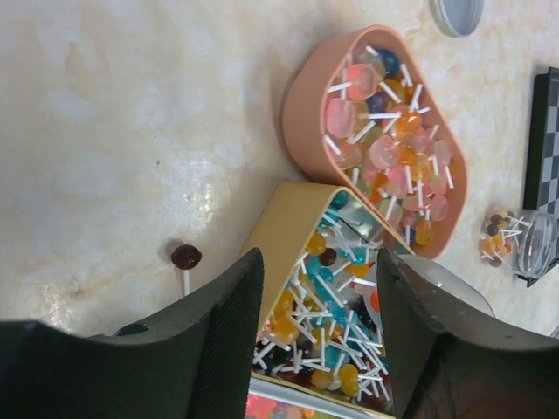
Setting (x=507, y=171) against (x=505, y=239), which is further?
(x=507, y=171)

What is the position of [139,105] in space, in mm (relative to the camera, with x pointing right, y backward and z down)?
(-68, -192, -51)

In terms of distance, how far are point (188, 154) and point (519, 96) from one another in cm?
46.1

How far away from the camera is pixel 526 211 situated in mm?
460

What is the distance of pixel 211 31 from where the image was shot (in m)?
0.21

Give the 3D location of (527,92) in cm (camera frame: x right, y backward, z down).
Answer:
(33.8, -47.8, -16.1)

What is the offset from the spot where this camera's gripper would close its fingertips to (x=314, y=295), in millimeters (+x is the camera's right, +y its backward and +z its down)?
(8, -109, 39)

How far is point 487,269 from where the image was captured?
478 mm

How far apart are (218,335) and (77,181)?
0.13 m

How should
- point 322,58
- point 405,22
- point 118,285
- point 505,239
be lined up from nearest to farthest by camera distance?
point 118,285 → point 322,58 → point 405,22 → point 505,239

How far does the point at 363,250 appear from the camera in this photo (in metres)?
0.29

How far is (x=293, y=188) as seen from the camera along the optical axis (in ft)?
0.78

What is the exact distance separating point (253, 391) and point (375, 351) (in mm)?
154

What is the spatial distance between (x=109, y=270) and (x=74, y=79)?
89mm

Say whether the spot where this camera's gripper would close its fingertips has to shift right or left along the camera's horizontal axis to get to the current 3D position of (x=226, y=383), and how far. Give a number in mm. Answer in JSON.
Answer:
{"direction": "left", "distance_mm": 29}

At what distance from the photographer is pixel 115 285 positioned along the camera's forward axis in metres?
0.20

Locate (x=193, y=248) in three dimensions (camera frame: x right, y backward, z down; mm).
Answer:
(-46, -211, 21)

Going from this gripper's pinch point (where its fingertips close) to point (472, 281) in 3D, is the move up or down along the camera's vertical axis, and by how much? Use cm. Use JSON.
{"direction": "down", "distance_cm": 7.2}

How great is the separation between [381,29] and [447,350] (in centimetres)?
21.2

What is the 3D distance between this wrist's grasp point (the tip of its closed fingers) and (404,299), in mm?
55

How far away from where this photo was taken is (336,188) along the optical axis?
0.21 m

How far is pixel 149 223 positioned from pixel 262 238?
0.06 metres

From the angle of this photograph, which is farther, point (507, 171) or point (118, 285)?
point (507, 171)

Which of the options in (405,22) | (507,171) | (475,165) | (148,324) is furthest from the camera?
(507,171)

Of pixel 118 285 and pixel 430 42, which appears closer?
pixel 118 285

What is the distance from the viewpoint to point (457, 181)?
0.32 metres

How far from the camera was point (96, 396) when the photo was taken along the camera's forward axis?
0.151 feet
